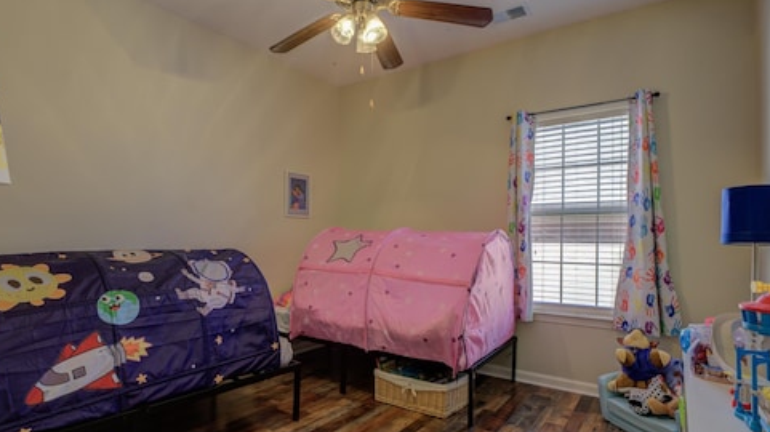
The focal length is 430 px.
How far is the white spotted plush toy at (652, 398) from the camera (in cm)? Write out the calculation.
Edges: (624, 396), (680, 396)
Real size ≈ 33.0 cm
Apparent size = 680 - 624 = 56 px
Depth = focal length * real size / apparent size = 430 * 33.0 / 56 = 253.4 cm
